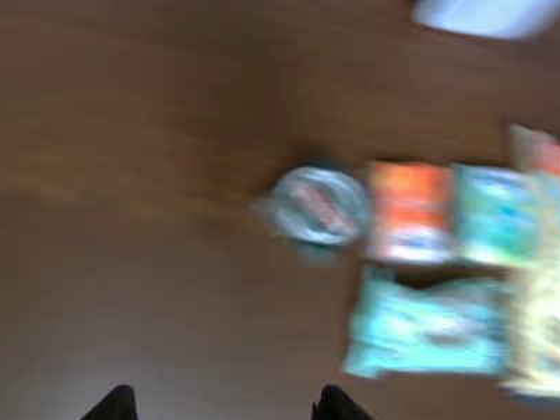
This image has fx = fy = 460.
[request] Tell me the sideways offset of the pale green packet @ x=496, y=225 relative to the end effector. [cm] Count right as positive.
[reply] +20.9
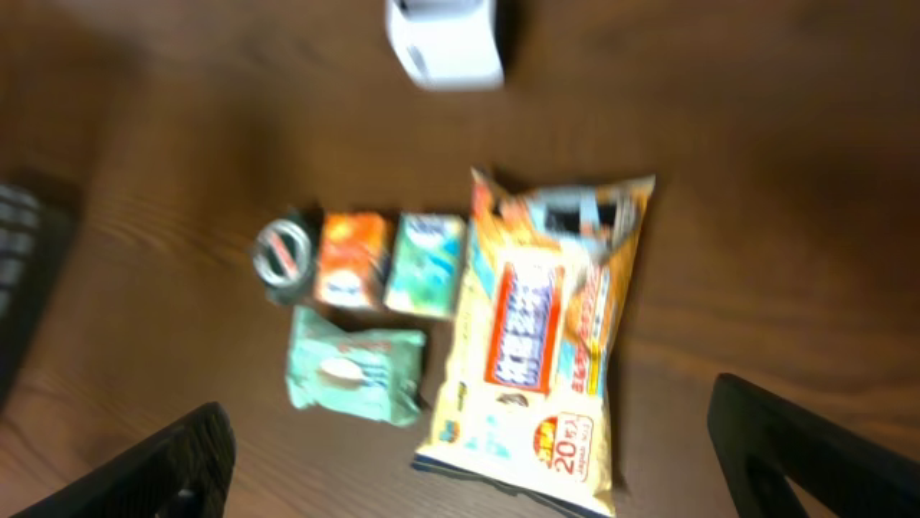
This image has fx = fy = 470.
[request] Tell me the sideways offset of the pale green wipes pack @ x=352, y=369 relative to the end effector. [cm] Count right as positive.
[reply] -7.6
